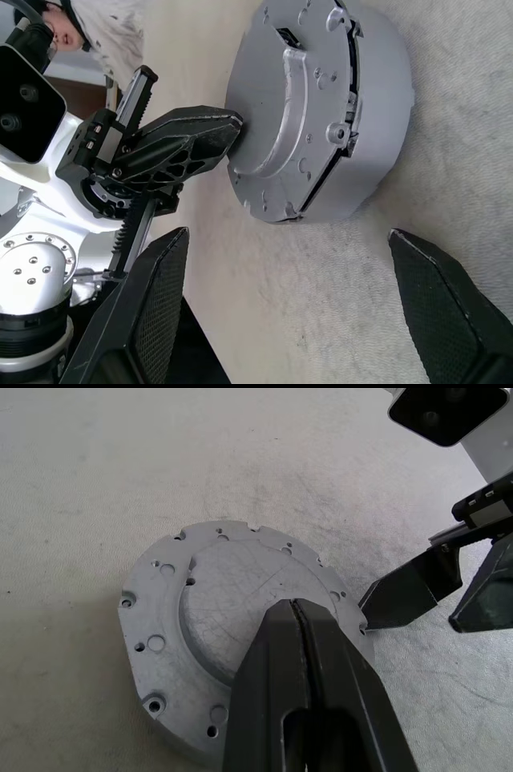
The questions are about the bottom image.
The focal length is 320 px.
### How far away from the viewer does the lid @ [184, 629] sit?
9.2 centimeters.

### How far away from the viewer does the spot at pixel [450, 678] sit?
16.9 centimeters.

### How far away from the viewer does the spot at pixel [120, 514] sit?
15.8 centimeters.

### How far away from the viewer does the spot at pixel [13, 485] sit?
15.2 centimeters.

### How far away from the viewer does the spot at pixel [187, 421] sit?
22.4 centimeters.

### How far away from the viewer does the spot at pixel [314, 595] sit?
11.6 centimeters.

